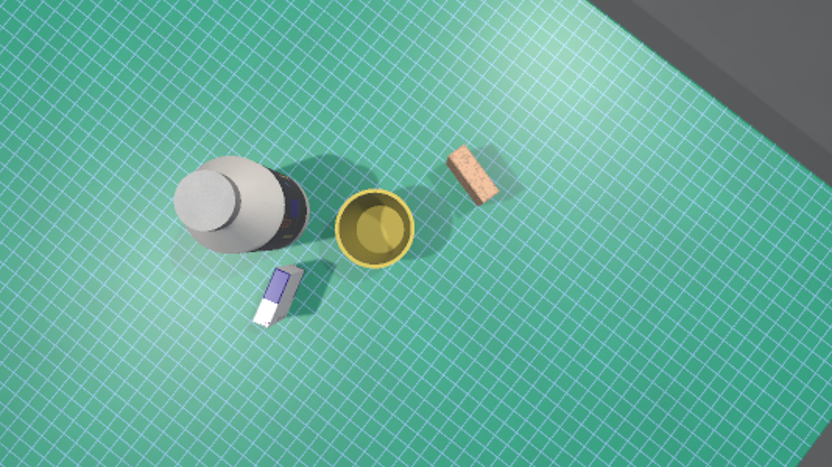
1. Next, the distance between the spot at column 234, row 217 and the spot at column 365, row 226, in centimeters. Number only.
16.7
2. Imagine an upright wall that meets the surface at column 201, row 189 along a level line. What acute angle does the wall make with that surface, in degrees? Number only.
90
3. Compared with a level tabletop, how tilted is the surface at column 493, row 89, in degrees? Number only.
0
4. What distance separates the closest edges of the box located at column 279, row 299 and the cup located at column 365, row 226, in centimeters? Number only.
3.5
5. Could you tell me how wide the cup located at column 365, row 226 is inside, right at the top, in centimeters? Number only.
4.5
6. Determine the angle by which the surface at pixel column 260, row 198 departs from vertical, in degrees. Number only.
23
